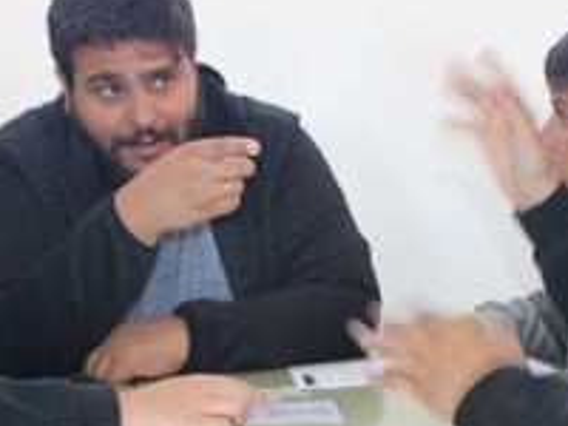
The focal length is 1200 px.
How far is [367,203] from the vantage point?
9.14 ft

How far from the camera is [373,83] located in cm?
276

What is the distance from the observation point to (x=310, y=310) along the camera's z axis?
183 centimetres

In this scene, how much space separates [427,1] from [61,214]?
1.10 metres

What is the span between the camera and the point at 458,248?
2.83 metres

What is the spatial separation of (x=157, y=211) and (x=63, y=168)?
39 cm

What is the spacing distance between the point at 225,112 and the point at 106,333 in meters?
0.53

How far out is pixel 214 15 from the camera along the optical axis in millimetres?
2697

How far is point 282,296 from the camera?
1843 millimetres

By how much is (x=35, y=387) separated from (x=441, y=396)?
0.51 meters

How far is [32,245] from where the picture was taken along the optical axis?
6.56 ft

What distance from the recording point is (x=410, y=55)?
275 cm

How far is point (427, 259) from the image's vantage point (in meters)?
2.82

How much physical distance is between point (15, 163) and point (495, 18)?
1227 millimetres

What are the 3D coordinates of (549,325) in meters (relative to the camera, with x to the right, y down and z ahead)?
(0.44, 0.19, 2.00)

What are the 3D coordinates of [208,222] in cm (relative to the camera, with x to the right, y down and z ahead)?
(-13, 2, 205)

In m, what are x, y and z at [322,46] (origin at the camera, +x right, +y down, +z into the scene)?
(0.08, -0.38, 2.73)

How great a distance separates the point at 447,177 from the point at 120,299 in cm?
122
